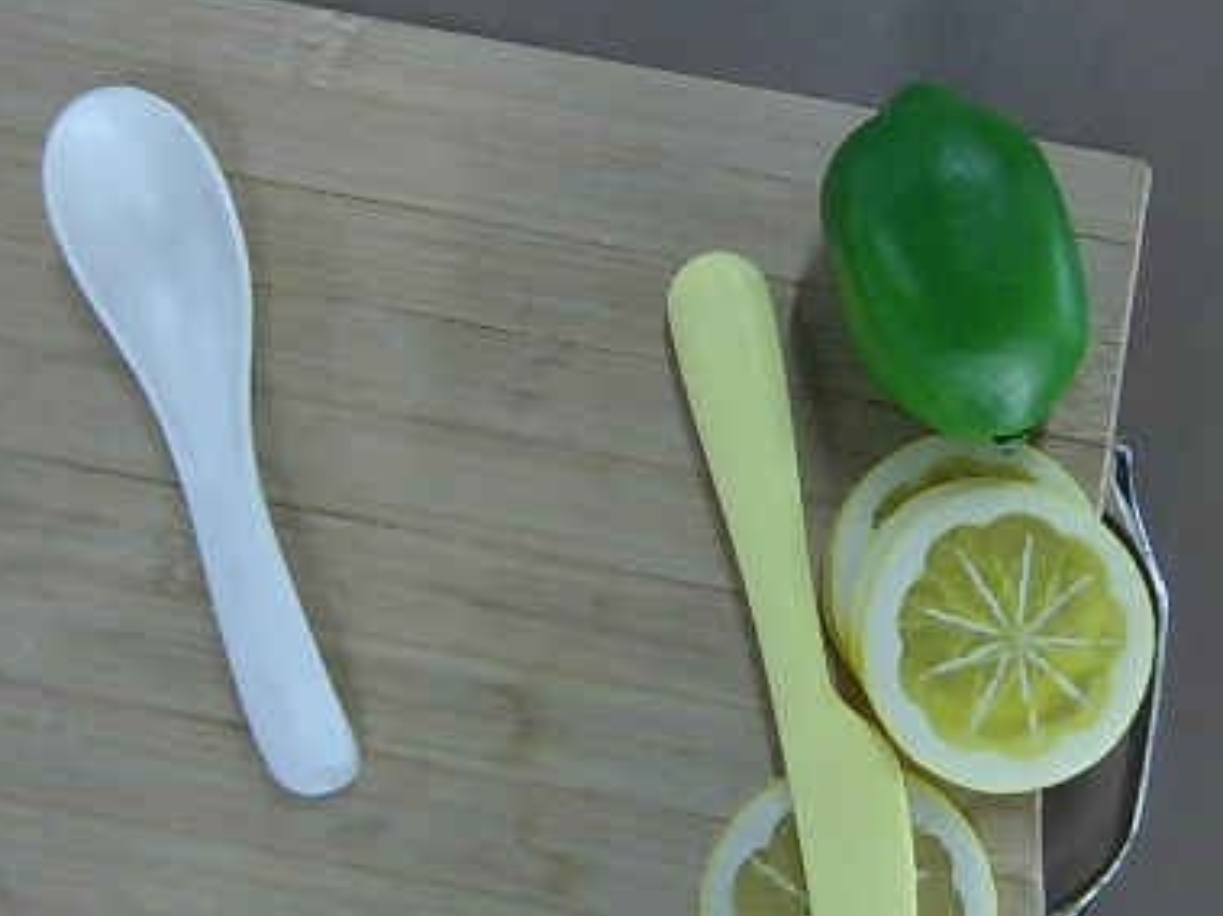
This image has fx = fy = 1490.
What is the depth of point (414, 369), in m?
0.32
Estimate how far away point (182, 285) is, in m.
0.31
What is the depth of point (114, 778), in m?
0.30
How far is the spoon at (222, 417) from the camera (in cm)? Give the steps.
True size ~ 14.9 cm
Edges: (94, 91), (357, 760)
Size in pixels = sqrt((357 - 94)**2 + (760 - 91)**2) = 719 px
Depth = focal length * true size / size in pixels = 1490 * 14.9 / 719 = 30.9 cm
